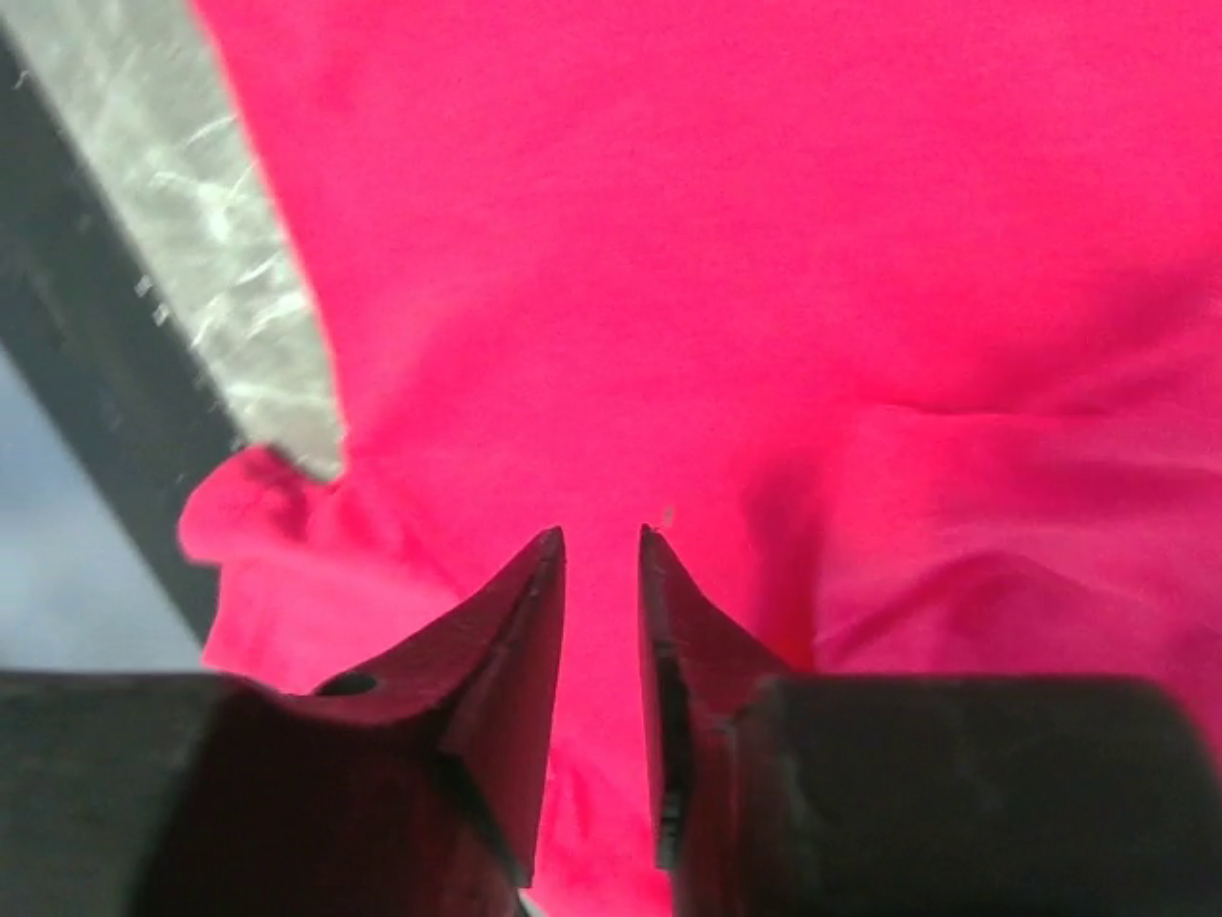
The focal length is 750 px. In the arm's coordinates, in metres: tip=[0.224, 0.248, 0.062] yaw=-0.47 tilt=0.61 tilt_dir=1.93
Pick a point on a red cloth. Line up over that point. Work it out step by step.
Red cloth: at (829, 291)
Going straight down, the gripper lands at: (694, 449)
Offset right in the picture ≈ 0.028 m
Offset up in the picture ≈ 0.044 m
Picture right, in the arm's axes = (cos(yaw), sin(yaw)) = (cos(-0.47), sin(-0.47)) = (0.892, -0.453)
Picture up, in the arm's axes = (-sin(yaw), cos(yaw)) = (0.453, 0.892)
Move = offset right × picture right + offset up × picture up = 0.028 × (0.892, -0.453) + 0.044 × (0.453, 0.892) = (0.045, 0.027) m
Target = tip + move = (0.224, 0.248) + (0.045, 0.027) = (0.269, 0.275) m
Distance to move = √(0.045² + 0.027²) = 0.052 m
Lined up before moving (within 0.02 m)? 0.052 ≥ 0.02, so no
